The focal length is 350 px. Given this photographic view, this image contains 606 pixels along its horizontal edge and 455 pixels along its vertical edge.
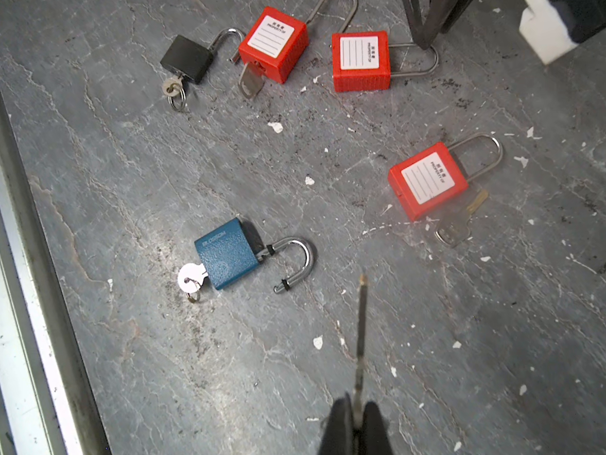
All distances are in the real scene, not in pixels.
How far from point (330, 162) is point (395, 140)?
0.178 feet

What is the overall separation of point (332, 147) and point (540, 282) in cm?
18.3

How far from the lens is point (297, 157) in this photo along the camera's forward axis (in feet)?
0.916

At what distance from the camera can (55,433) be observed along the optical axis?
269 mm

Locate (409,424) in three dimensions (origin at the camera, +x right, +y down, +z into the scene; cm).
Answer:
(7.2, 12.3, 22.7)

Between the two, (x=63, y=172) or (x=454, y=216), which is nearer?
(x=454, y=216)

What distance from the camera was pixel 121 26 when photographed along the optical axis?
0.331m

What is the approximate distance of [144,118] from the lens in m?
0.307

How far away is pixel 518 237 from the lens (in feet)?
0.784

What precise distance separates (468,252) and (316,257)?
113mm

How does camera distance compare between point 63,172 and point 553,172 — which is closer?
point 553,172

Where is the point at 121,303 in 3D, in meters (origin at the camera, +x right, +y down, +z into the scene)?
(-0.127, 0.051, 0.276)

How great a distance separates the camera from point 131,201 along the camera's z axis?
0.292 metres

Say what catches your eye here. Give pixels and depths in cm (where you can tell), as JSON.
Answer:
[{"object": "thin key", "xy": [361, 327]}, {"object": "black padlock", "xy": [186, 58], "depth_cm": 30.1}, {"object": "loose key", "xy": [456, 225], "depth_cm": 24.6}, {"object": "blue padlock", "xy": [227, 253], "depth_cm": 25.6}]

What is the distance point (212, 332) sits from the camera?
0.261 metres

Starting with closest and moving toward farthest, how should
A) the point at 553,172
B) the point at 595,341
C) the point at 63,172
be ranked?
the point at 595,341 < the point at 553,172 < the point at 63,172

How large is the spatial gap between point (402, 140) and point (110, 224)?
232 mm

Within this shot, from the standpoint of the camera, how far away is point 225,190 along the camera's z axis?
28.2 cm
